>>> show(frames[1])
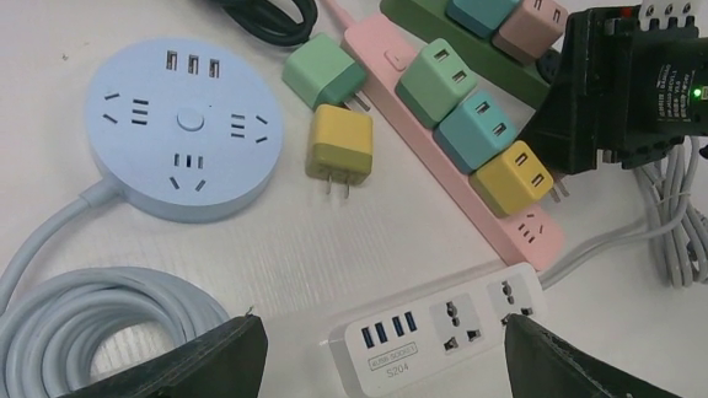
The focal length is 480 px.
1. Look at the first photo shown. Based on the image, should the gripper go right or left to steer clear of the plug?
Left.
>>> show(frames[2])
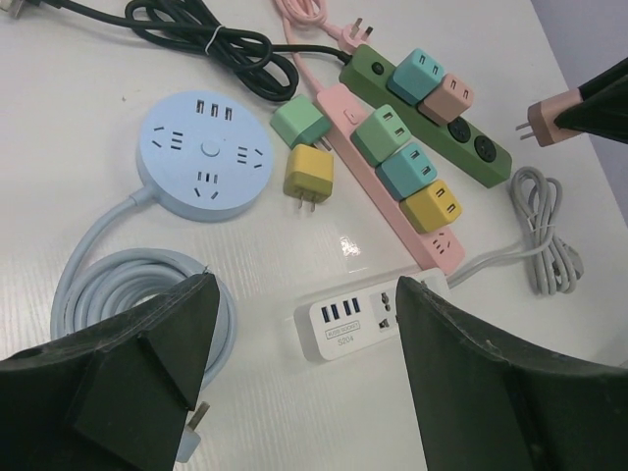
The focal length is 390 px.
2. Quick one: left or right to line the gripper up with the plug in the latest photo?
Right.
